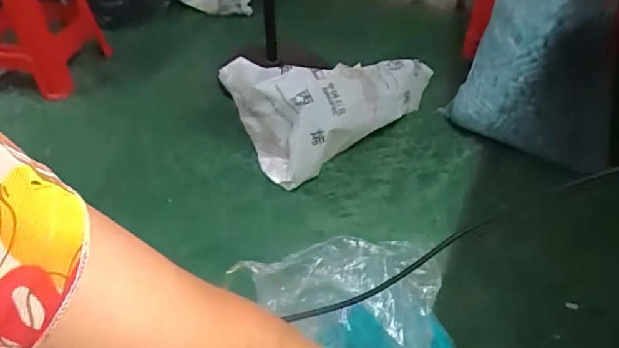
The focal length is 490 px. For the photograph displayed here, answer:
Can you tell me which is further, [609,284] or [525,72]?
[525,72]

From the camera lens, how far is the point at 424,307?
0.66 metres

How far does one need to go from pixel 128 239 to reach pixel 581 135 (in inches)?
64.61

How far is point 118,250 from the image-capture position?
224 millimetres

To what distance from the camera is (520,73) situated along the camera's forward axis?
1.35m

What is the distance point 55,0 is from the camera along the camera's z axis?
93.40 inches

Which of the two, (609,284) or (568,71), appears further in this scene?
(568,71)

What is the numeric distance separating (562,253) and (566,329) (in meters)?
0.18

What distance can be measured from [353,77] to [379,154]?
291 mm

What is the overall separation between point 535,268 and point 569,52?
1.944ft

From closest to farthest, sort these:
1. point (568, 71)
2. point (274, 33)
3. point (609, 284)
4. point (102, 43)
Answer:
point (609, 284)
point (568, 71)
point (102, 43)
point (274, 33)

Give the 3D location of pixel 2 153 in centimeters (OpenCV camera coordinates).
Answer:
(-11.8, -0.8, 18.7)

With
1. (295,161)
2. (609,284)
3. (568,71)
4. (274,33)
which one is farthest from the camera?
(274,33)

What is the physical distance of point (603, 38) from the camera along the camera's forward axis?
1266 millimetres

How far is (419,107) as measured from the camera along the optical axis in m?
1.68

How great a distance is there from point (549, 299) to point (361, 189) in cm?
56.0

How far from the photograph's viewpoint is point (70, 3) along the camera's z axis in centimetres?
235.1

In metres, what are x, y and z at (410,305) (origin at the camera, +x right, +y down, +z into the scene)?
(0.137, 0.179, 0.666)

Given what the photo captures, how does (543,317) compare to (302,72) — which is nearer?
(543,317)

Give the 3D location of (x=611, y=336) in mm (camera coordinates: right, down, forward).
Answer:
(667, 359, 1078)

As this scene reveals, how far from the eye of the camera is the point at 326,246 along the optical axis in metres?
0.73

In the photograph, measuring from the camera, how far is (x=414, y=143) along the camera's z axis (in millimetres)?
1650

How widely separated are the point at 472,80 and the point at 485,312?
28.54 inches
